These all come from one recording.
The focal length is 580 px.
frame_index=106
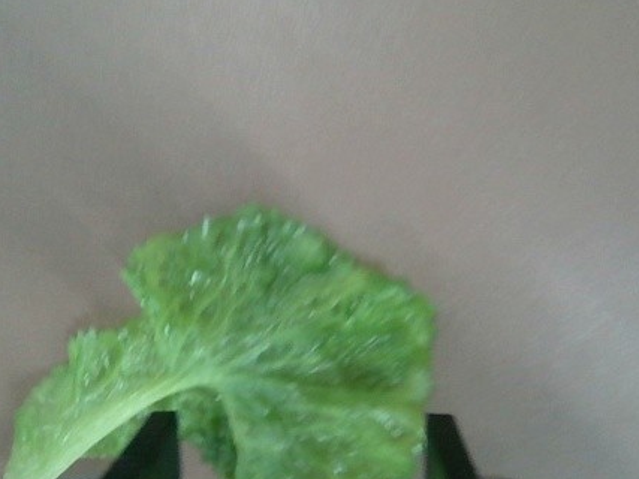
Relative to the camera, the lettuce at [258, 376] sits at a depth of 21.2 cm.
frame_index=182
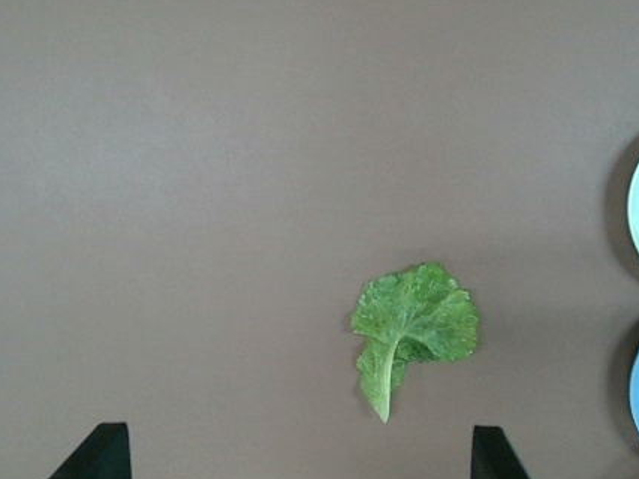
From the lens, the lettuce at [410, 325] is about 61.1 cm away.
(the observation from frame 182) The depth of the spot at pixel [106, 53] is 61.1 cm.
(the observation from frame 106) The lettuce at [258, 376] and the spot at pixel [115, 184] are 9.0 cm apart.
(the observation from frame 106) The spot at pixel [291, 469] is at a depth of 20.9 cm.
